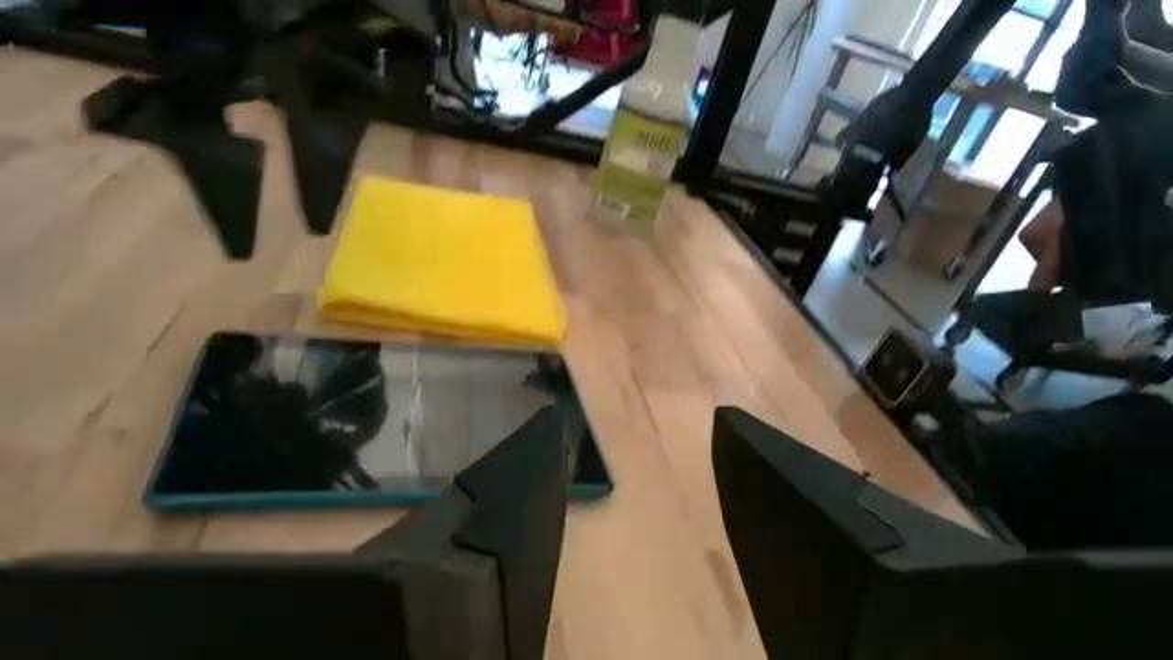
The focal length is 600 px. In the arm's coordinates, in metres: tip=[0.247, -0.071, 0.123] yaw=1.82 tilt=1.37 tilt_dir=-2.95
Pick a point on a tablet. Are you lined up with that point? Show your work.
Tablet: at (349, 431)
Where the gripper would land if it went straight down: below the picture
Error right in the picture ≈ -0.093 m
Error up in the picture ≈ 0.130 m
Picture right, in the arm's axes = (cos(yaw), sin(yaw)) = (cos(1.82), sin(1.82)) = (-0.247, 0.969)
Picture up, in the arm's axes = (-sin(yaw), cos(yaw)) = (-0.969, -0.247)
Move = error right * picture right + error up * picture up = -0.093 * (-0.247, 0.969) + 0.130 * (-0.969, -0.247) = (-0.103, -0.122) m
New position = tip + move = (0.247, -0.071) + (-0.103, -0.122) = (0.144, -0.193) m
Distance to move = sqrt((-0.103)^2 + (-0.122)^2) = 0.160 m
Lined up (within 0.02 m)? 0.160 >= 0.02, so no
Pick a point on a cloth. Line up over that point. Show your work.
Cloth: at (449, 257)
Where the gripper would land if it went straight down: below the picture
Error right in the picture ≈ -0.083 m
Error up in the picture ≈ 0.311 m
Picture right, in the arm's axes = (cos(yaw), sin(yaw)) = (cos(1.82), sin(1.82)) = (-0.247, 0.969)
Picture up, in the arm's axes = (-sin(yaw), cos(yaw)) = (-0.969, -0.247)
Move = error right * picture right + error up * picture up = -0.083 * (-0.247, 0.969) + 0.311 * (-0.969, -0.247) = (-0.281, -0.157) m
New position = tip + move = (0.247, -0.071) + (-0.281, -0.157) = (-0.034, -0.228) m
Distance to move = sqrt((-0.281)^2 + (-0.157)^2) = 0.322 m
Already lined up (within 0.02 m)? 0.322 >= 0.02, so no
